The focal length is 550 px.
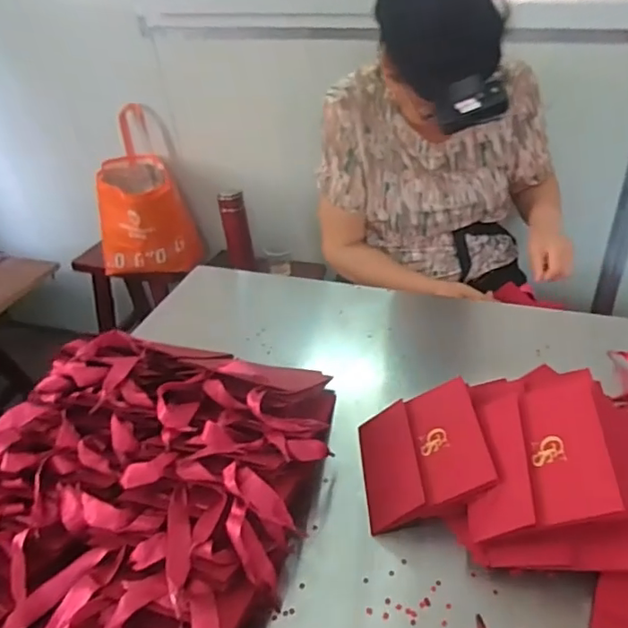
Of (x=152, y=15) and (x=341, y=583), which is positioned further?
(x=152, y=15)

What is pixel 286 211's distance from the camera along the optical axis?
1.485 meters

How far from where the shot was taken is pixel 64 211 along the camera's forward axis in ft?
6.633

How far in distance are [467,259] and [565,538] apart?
67.8cm

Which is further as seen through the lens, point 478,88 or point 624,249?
point 624,249

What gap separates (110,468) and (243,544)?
0.170m

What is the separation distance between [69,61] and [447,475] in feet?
5.757

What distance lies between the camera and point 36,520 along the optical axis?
529 mm

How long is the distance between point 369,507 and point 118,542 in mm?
239

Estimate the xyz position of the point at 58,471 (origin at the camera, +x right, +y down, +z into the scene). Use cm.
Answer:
(-24.5, 15.5, 56.7)

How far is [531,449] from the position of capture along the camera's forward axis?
0.503m

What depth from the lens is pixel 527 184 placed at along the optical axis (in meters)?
1.080

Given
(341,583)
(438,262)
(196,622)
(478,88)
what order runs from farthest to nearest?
(438,262) > (478,88) > (341,583) > (196,622)

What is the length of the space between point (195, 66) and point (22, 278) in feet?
2.367

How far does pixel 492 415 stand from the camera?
54.9 centimetres

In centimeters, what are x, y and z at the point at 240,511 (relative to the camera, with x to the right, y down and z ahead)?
(-6.3, 18.0, 50.6)

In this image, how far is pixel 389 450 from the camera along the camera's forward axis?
0.598 meters

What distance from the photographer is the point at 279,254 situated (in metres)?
1.483

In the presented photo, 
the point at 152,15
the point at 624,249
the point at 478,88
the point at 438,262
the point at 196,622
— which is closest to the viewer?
the point at 196,622

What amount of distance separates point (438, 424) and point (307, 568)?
0.645 ft

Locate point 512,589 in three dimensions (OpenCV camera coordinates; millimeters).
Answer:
(185, 253, 482)

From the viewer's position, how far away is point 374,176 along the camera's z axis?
39.60 inches
